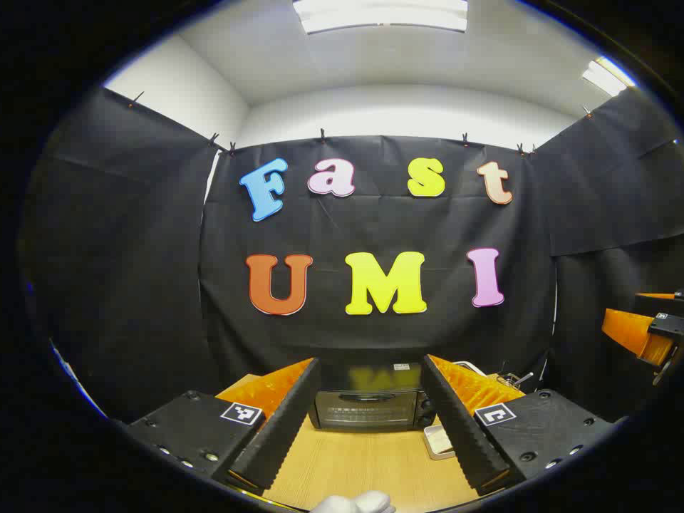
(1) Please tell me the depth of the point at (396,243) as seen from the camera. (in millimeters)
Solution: 926 mm
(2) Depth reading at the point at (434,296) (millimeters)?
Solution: 872 mm
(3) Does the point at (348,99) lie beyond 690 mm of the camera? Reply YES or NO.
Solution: YES
